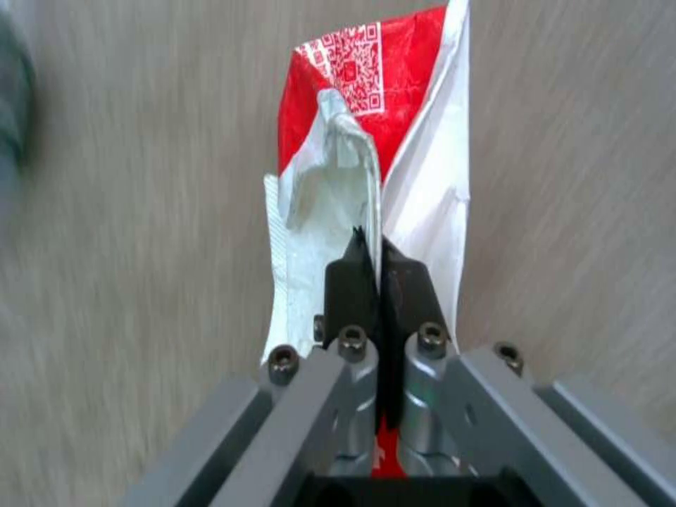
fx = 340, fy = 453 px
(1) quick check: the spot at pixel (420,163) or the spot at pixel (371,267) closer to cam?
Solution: the spot at pixel (371,267)
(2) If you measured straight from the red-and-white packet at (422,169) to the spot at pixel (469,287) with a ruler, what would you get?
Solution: 0.065m
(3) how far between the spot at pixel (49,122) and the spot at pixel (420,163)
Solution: 0.231m
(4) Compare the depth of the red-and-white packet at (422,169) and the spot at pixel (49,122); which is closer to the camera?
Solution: the red-and-white packet at (422,169)
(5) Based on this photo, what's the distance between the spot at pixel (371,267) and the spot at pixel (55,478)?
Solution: 0.190m
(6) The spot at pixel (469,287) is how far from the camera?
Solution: 0.193m
